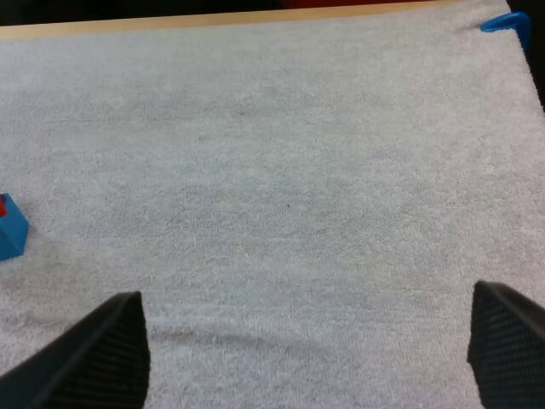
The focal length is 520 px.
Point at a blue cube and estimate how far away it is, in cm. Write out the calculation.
Location: (14, 225)
Endpoints: (14, 202), (14, 256)
Size in the image = 256 - 202 = 54 px
Real size: about 5.0 cm
Distance = focal length * real size / size in the image = 520 * 5.0 / 54 = 48.1 cm
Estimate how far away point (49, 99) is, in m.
0.636
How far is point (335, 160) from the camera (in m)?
0.491
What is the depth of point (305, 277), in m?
0.405
